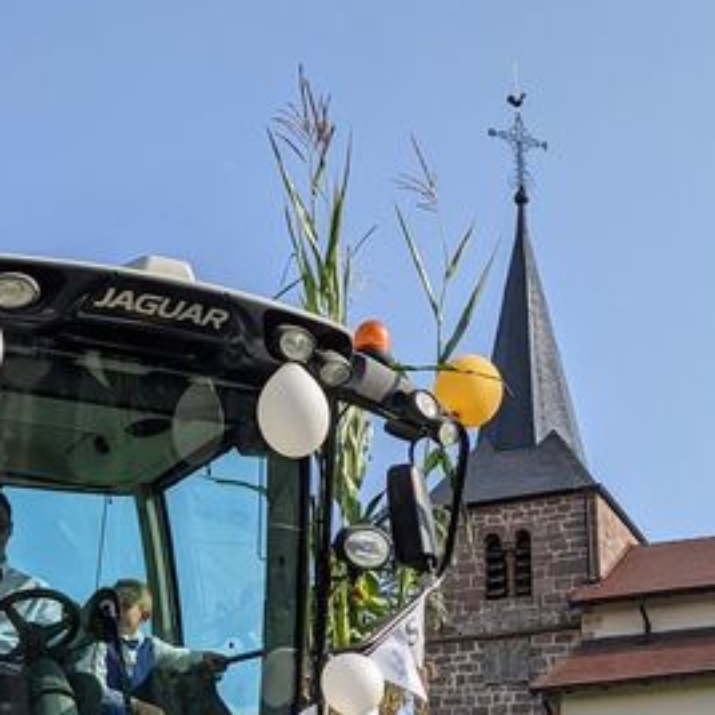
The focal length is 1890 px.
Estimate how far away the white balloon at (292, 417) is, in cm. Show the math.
Edges: (292, 363), (293, 460)
Physical span ≈ 30.1 cm
Apparent span = sqrt((293 - 292)^2 + (460 - 363)^2) = 97 px
Distance from the camera = focal length * physical span / apparent span = 1890 * 30.1 / 97 = 586.5 cm
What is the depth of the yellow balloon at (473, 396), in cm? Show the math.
Edges: (468, 353), (468, 429)
Physical span ≈ 27.1 cm
Apparent span = 429 - 353 = 76 px
Distance from the camera = focal length * physical span / apparent span = 1890 * 27.1 / 76 = 673.9 cm
